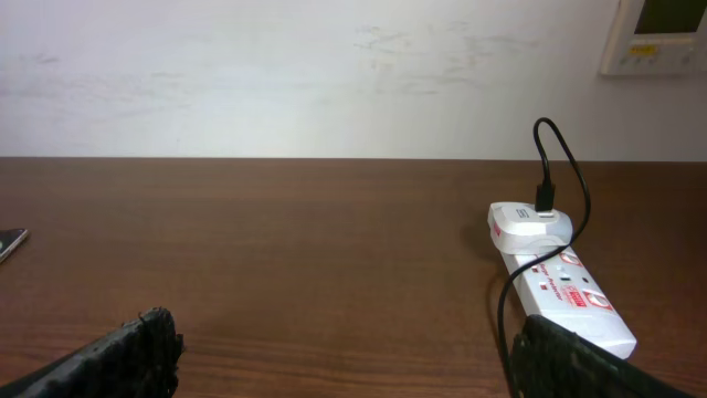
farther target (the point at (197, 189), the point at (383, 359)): the point at (197, 189)
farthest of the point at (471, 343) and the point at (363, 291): the point at (363, 291)
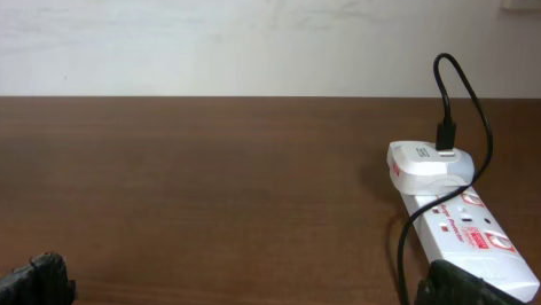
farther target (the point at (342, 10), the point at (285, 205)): the point at (342, 10)
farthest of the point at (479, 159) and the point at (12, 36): the point at (12, 36)
